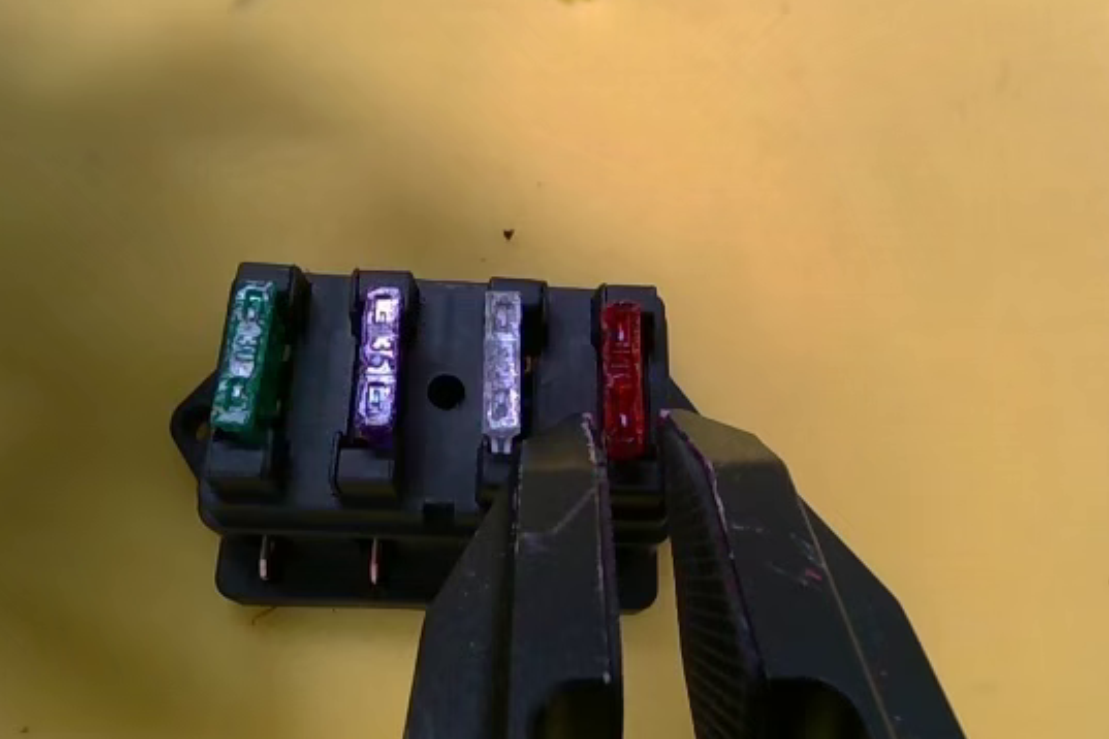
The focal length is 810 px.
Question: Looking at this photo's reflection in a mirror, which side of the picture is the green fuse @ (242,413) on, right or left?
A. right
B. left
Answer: A. right

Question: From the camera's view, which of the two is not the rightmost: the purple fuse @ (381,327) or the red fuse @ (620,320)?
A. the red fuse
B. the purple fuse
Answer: B. the purple fuse

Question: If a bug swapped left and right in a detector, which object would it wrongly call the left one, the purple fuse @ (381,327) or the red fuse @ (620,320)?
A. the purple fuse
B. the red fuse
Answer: B. the red fuse

